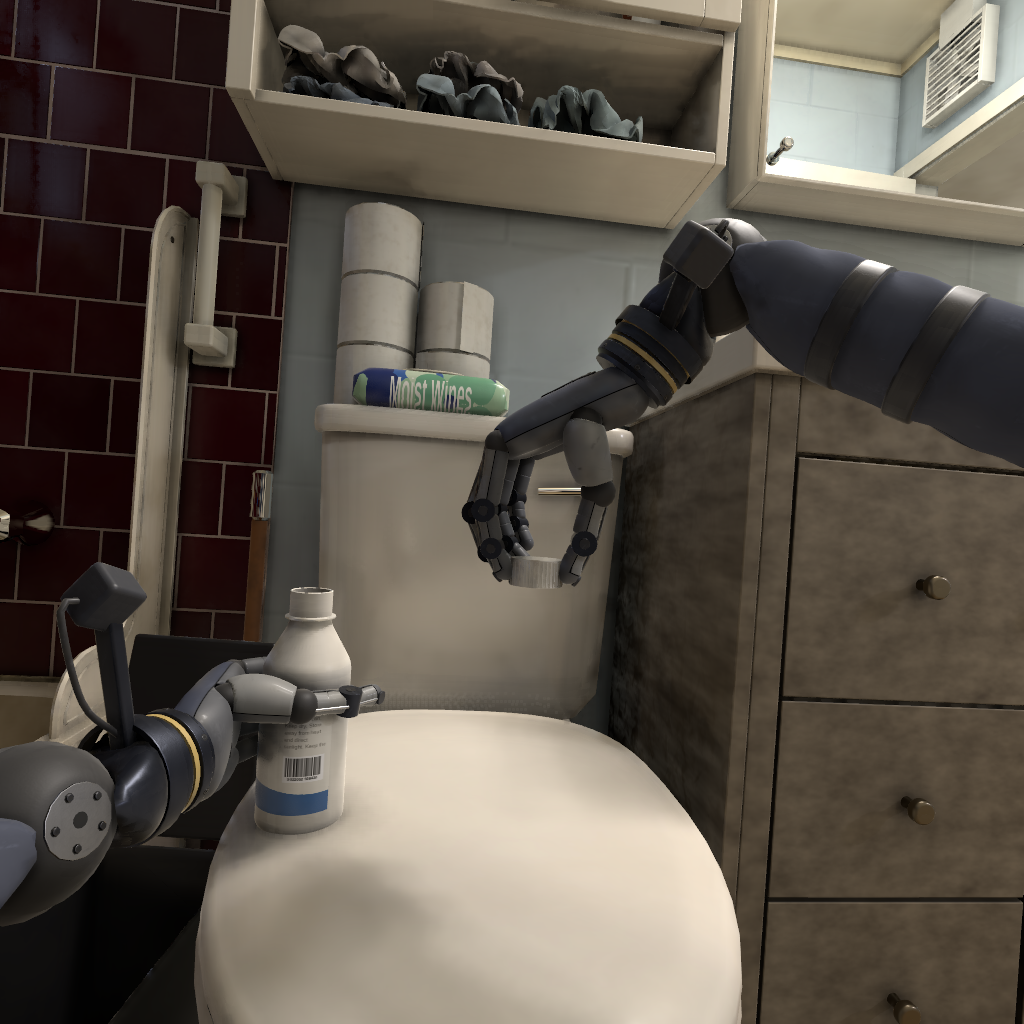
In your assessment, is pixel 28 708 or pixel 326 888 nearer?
pixel 326 888

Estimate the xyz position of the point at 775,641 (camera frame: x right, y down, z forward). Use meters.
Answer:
(0.261, 0.128, 0.613)

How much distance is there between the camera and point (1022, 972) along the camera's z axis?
649 millimetres

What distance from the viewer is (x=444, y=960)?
12.54 inches

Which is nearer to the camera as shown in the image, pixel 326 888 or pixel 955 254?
pixel 326 888

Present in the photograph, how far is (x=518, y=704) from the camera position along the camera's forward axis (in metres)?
0.83

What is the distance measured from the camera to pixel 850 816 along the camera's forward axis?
623 millimetres

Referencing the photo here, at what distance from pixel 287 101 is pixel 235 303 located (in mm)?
299

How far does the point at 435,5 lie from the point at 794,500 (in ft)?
2.51

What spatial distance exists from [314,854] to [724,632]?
0.43m

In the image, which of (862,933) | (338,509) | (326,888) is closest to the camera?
(326,888)

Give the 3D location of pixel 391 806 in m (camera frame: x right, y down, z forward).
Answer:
(-0.093, 0.227, 0.477)

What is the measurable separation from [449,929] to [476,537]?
0.23m

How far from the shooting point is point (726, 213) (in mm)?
1043

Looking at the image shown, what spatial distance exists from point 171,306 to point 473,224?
47.2 cm

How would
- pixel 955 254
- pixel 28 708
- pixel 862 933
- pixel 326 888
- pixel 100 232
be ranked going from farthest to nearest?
pixel 955 254, pixel 100 232, pixel 28 708, pixel 862 933, pixel 326 888

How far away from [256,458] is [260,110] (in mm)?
464

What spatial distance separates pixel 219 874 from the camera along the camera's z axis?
0.38 metres

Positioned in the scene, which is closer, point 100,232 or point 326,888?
point 326,888

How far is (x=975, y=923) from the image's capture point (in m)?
0.64

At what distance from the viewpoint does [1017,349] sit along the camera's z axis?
0.29 meters

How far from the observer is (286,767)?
42.6cm

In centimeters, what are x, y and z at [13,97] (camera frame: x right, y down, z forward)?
(-73.4, -61.0, 91.2)
